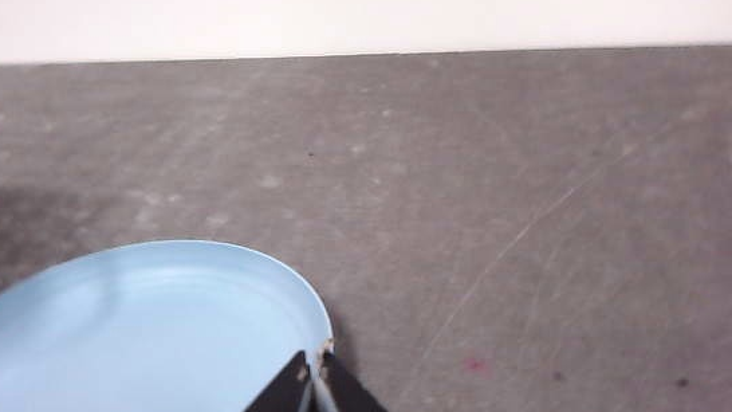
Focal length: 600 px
How far ahead, along the approach direction, is the plate seen at column 110, row 364 from the gripper fingers?
A: 1 inch
B: 2 inches
C: 3 inches
D: 6 inches
D
What's the lateral misalignment of the plate seen at column 110, row 364 relative to the jaws?
A: left: 4 inches
B: right: 4 inches
A
